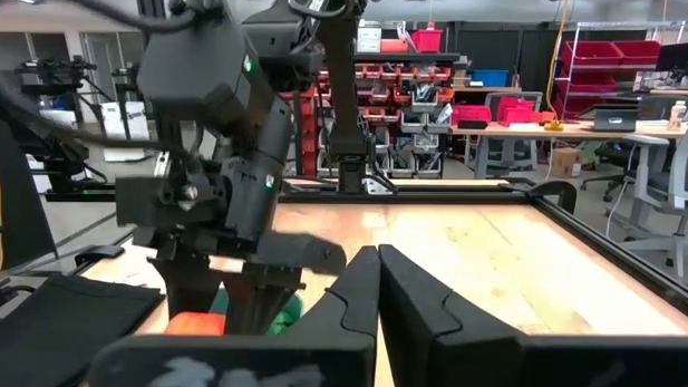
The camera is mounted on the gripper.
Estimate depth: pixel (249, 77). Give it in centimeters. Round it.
22 centimeters.
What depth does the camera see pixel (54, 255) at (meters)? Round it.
2.29 meters.
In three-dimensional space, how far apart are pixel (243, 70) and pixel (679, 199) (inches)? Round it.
94 inches.
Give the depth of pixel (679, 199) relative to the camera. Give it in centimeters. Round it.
183 centimeters.
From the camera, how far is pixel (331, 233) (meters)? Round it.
0.59 meters.
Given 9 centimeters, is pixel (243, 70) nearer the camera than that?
No.
